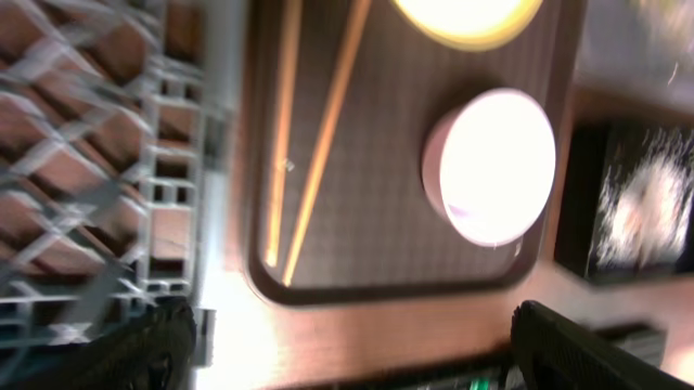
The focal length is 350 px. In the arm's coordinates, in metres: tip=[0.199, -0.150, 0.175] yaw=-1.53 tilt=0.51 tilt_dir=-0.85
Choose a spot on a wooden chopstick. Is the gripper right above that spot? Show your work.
Wooden chopstick: at (317, 174)
Going straight down, the gripper lands at: (250, 208)
Gap right in the picture ≈ 0.051 m
Gap up in the picture ≈ 0.024 m
Picture right, in the arm's axes = (cos(yaw), sin(yaw)) = (cos(-1.53), sin(-1.53)) = (0.041, -0.999)
Picture up, in the arm's axes = (-sin(yaw), cos(yaw)) = (0.999, 0.041)
Move = gap right × picture right + gap up × picture up = 0.051 × (0.041, -0.999) + 0.024 × (0.999, 0.041) = (0.026, -0.050) m
New position = tip + move = (0.199, -0.150) + (0.026, -0.050) = (0.225, -0.200) m
Length of the move = √(0.026² + (-0.050)²) = 0.056 m
Lined up (within 0.02 m)? 0.056 ≥ 0.02, so no
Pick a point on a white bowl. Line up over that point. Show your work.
White bowl: at (488, 160)
Going straight down, the gripper lands at: (250, 208)
Gap right in the picture ≈ 0.220 m
Gap up in the picture ≈ 0.034 m
Picture right, in the arm's axes = (cos(yaw), sin(yaw)) = (cos(-1.53), sin(-1.53)) = (0.041, -0.999)
Picture up, in the arm's axes = (-sin(yaw), cos(yaw)) = (0.999, 0.041)
Move = gap right × picture right + gap up × picture up = 0.220 × (0.041, -0.999) + 0.034 × (0.999, 0.041) = (0.043, -0.218) m
New position = tip + move = (0.199, -0.150) + (0.043, -0.218) = (0.242, -0.368) m
Length of the move = √(0.043² + (-0.218)²) = 0.222 m
Already lined up (within 0.02 m)? 0.222 ≥ 0.02, so no
